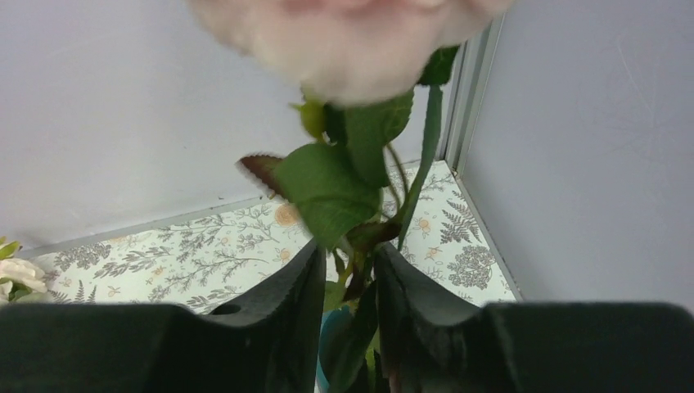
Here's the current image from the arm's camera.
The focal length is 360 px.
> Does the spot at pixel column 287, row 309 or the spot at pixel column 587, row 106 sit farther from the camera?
The spot at pixel column 587, row 106.
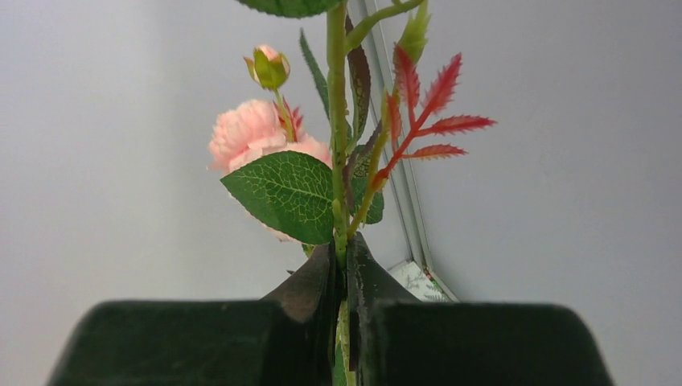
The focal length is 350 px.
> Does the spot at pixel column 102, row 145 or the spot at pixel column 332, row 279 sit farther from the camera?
The spot at pixel column 102, row 145.
